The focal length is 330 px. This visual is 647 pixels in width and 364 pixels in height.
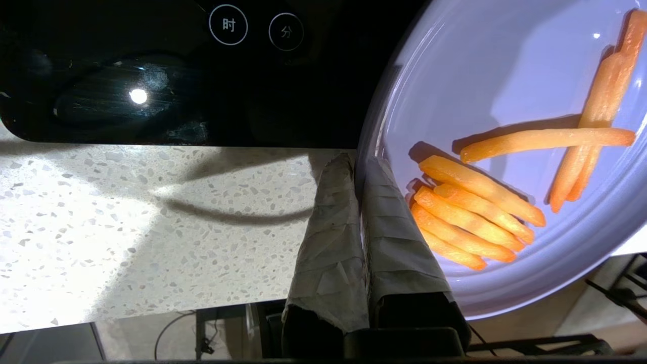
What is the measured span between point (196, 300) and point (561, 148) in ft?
0.680

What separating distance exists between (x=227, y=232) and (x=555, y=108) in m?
0.168

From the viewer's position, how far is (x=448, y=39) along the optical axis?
125 mm

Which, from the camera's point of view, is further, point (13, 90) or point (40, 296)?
point (40, 296)

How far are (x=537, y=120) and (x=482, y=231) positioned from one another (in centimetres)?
5.9

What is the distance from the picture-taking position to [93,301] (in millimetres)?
163

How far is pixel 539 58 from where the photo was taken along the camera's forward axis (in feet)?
0.461

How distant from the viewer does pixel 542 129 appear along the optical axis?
0.158 m

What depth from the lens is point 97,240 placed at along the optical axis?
14.7 cm

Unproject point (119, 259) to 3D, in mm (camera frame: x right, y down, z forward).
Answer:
(-98, 35, 155)

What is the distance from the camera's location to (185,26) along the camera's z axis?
10.8 cm

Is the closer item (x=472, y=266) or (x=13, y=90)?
(x=13, y=90)

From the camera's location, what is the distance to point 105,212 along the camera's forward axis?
0.141m

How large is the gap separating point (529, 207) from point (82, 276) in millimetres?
229

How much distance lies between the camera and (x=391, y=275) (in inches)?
3.21

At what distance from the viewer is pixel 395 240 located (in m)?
0.093

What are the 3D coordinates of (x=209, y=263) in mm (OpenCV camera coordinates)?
(-60, 40, 169)

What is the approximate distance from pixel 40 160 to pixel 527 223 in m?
0.230

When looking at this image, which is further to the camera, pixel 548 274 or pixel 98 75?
pixel 548 274

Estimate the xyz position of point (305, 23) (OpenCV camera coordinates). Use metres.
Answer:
(-0.007, -0.058, 0.117)

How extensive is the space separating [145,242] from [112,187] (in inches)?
1.24
